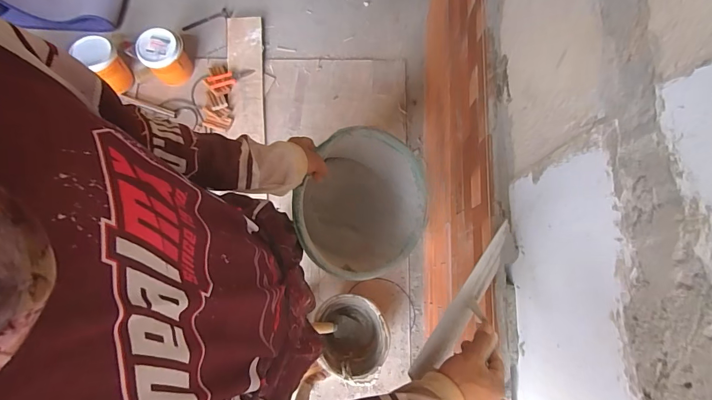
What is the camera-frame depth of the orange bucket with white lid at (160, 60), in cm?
150.7
